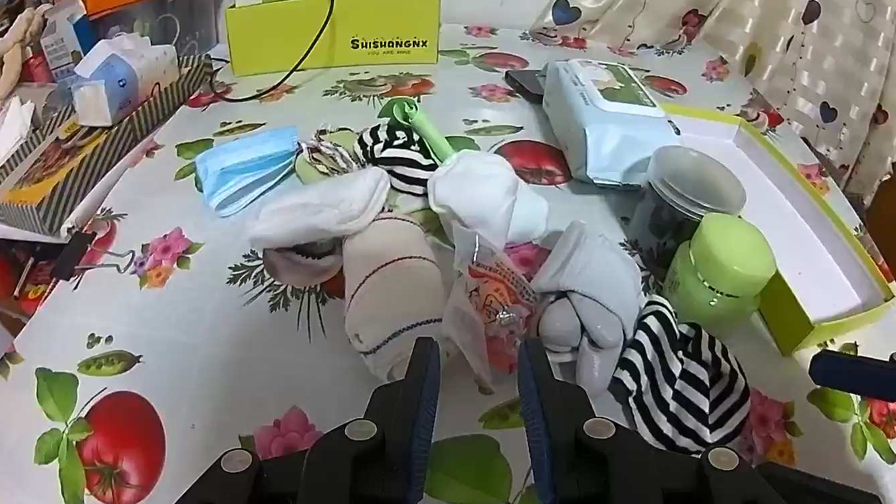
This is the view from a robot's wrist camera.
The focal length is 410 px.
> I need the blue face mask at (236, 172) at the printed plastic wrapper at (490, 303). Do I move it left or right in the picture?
Right.
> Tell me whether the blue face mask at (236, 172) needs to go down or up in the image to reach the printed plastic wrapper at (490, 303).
Down.
